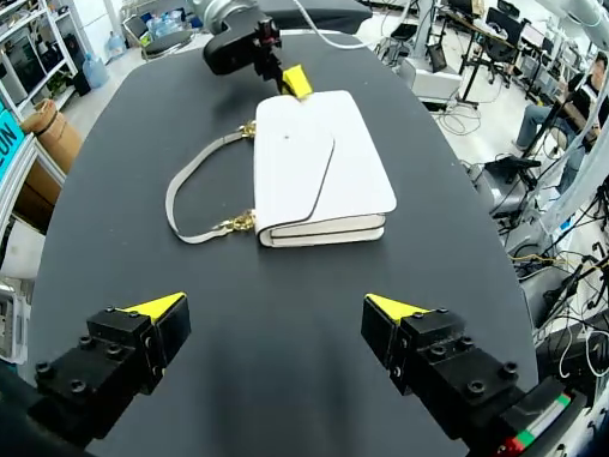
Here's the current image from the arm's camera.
1. Is point x=199, y=247 nearer than 40 centimetres to the camera or not? Format: JSON
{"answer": true}
2. Depth reading at the bag near x=319, y=166? Report lengths in cm. Format: JSON
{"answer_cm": 24.8}
3. Which one's nearer, point x=372, y=362 or point x=179, y=6? Format: JSON
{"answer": "point x=372, y=362"}
4. Estimate the real-world distance between the bag near x=319, y=166 and point x=471, y=132. Report lengths in cm. Format: JSON
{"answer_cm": 196.7}
5. How far back from the lens is point x=312, y=346? Report lengths in cm. Format: JSON
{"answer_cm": 22.0}
